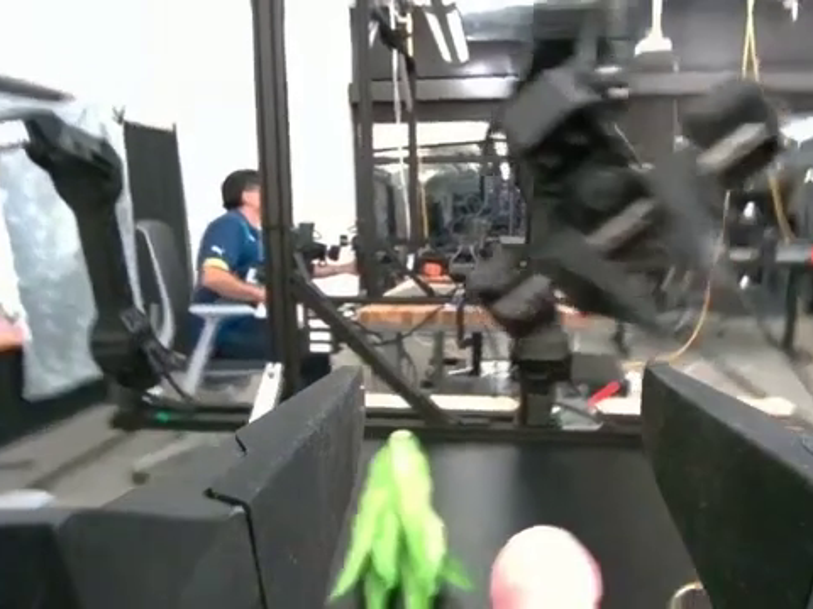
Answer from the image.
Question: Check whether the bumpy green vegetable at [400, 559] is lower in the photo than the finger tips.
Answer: yes

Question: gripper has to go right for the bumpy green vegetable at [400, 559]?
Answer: no

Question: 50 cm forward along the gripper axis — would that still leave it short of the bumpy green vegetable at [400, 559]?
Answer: no

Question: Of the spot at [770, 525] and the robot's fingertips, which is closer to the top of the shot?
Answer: the robot's fingertips

